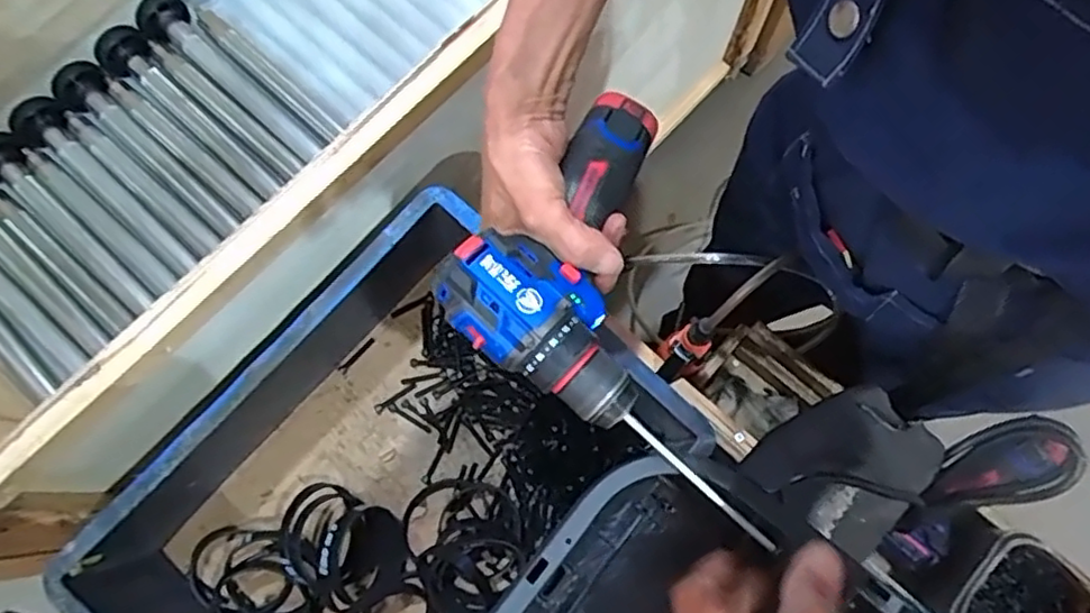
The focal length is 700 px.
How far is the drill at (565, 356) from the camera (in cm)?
43.4
